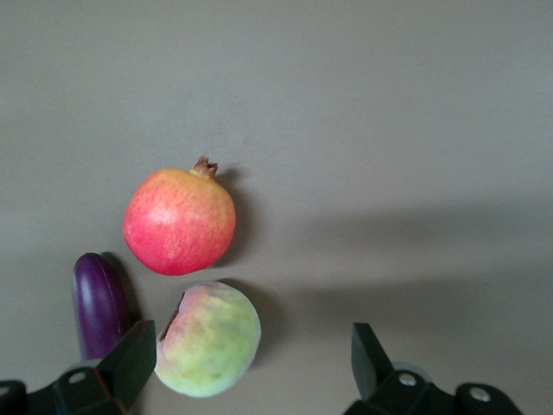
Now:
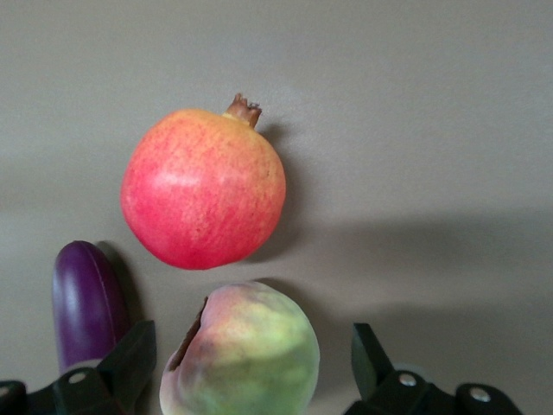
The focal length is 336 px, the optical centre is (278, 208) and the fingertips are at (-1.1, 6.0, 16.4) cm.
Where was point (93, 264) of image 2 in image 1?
[101, 270]
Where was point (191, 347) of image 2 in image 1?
[171, 326]
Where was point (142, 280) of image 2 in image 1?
[137, 280]
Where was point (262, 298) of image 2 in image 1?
[219, 294]
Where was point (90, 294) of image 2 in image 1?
[100, 292]
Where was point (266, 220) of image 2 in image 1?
[220, 243]
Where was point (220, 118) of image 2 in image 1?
[188, 176]
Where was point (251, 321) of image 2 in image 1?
[210, 309]
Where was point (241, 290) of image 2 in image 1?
[205, 288]
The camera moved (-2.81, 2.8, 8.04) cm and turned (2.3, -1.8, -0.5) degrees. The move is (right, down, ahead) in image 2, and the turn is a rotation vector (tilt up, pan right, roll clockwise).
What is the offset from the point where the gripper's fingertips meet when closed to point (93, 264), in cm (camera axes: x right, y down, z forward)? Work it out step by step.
In image 1: (101, 270)
Lens distortion: small
Corrected for the turn = (101, 270) rotated by (-2.3, 1.8, 0.5) degrees = (112, 281)
Disparity in x = 112 - 93 = 19 px
Pixels from centre = 112 - 278 = -166 px
Depth = (focal length * move right - pixels from centre * move ahead) / disparity = (336 * (-2.81) - (-166) * 8.04) / 19 = (-944.16 - (-1334.64)) / 19 = 390.48 / 19 = 20.6 cm
Right of the camera = (x - centre x) * depth / focal length = (93 - 278) * 20.6 / 336 = -11.3 cm
Down from the camera = (y - centre y) * depth / focal length = (264 - 208) * 20.6 / 336 = 3.4 cm
Offset = (right, down, depth) - fingertips = (-11.3, 3.4, 20.6) - (-1.1, 6.0, 16.4) = (-10.2, -2.6, 4.2) cm
Would closing now pinch that exact spot? no
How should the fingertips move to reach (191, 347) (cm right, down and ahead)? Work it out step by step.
In image 1: (171, 326)
Lens distortion: small
Corrected for the turn = (171, 326) rotated by (-2.3, 1.8, 0.5) degrees = (180, 339)
Disparity in x = 180 - 191 = -11 px
Pixels from centre = 180 - 278 = -98 px
Depth = (focal length * move right - pixels from centre * move ahead) / disparity = (336 * (-2.81) - (-98) * 8.04) / (-11) = (-944.16 - (-787.92)) / (-11) = -156.24 / (-11) = 14.2 cm
Right of the camera = (x - centre x) * depth / focal length = (191 - 278) * 14.2 / 336 = -3.7 cm
Down from the camera = (y - centre y) * depth / focal length = (347 - 208) * 14.2 / 336 = 5.9 cm
Offset = (right, down, depth) - fingertips = (-3.7, 5.9, 14.2) - (-1.1, 6.0, 16.4) = (-2.6, -0.1, -2.2) cm
Would closing now pinch that exact spot? maybe
